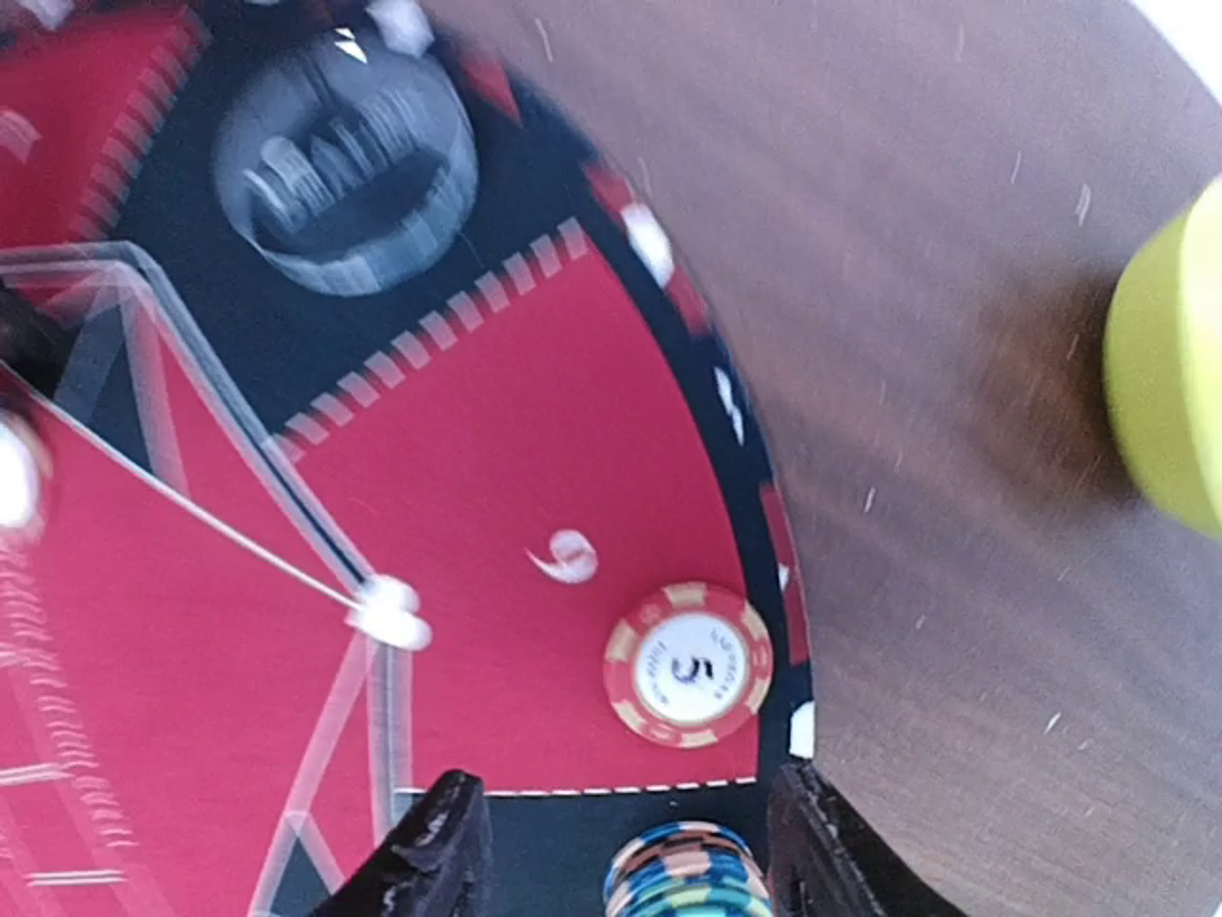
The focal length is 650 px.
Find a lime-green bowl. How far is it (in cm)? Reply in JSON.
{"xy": [1165, 323], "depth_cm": 12.4}
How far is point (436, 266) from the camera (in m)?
0.142
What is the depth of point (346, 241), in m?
0.135
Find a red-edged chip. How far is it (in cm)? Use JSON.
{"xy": [690, 658], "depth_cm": 14.3}
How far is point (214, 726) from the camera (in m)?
0.132
